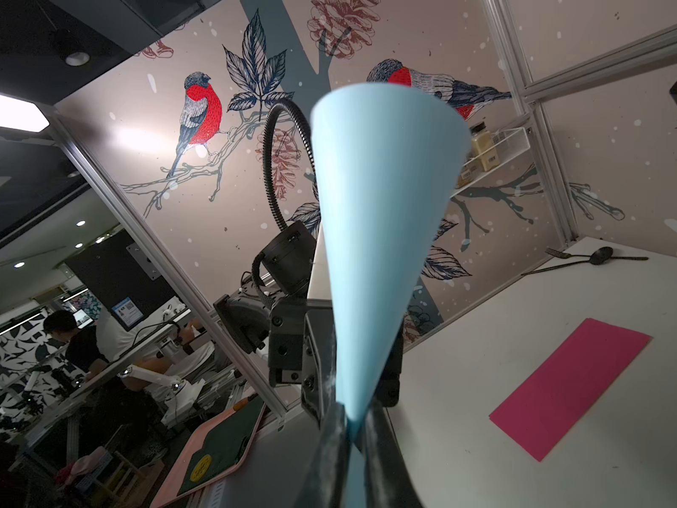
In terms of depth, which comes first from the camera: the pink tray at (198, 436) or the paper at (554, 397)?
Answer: Going with the paper.
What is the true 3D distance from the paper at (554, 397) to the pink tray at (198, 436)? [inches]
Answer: I get 43.1 in.
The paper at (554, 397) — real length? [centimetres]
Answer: 29.6 cm, roughly.
